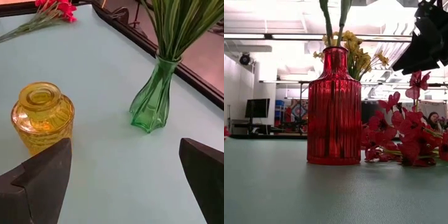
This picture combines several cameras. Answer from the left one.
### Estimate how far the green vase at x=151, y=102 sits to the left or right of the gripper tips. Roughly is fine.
5 cm to the right

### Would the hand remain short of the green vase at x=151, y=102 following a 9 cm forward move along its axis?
yes

